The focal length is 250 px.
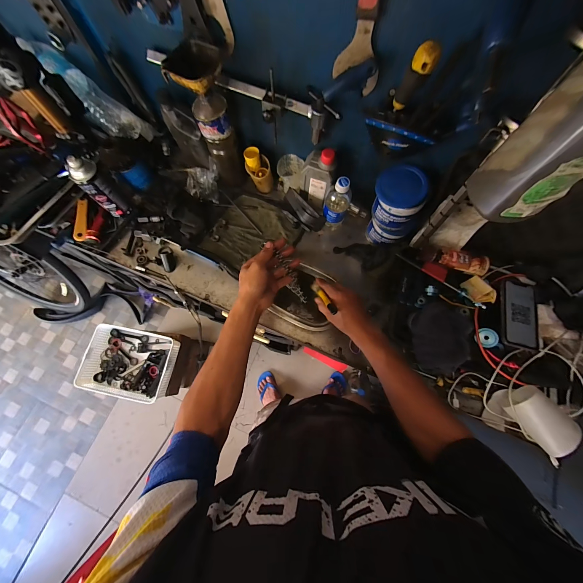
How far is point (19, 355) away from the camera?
147.8 centimetres

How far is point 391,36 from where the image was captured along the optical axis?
371 millimetres

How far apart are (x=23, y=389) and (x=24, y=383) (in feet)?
0.09

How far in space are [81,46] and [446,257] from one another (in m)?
1.00

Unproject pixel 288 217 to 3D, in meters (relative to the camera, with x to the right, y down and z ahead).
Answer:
(-0.009, -0.209, 0.703)

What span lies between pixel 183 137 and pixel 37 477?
5.967ft

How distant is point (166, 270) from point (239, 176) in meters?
0.33

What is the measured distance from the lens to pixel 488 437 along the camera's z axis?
0.59 m

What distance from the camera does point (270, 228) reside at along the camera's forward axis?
0.70 meters

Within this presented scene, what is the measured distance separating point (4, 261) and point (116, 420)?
43.72 inches

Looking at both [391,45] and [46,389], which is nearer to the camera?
[391,45]

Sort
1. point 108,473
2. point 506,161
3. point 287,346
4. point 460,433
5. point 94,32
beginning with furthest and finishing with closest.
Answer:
point 108,473, point 287,346, point 94,32, point 460,433, point 506,161

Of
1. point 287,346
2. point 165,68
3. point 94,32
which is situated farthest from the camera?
point 287,346

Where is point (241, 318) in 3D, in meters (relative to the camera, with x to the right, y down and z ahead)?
(-0.089, 0.048, 0.443)

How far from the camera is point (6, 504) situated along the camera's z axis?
4.065 ft

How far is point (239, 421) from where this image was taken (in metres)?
1.32

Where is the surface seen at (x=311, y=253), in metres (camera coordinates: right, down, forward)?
(0.055, -0.104, 0.683)

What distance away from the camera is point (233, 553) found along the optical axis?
192 millimetres

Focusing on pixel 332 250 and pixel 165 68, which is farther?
pixel 332 250

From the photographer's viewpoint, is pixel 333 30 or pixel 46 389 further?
pixel 46 389

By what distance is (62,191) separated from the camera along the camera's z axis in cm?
66.0

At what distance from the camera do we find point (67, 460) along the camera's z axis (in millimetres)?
1295

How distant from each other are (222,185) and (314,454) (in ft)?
2.31
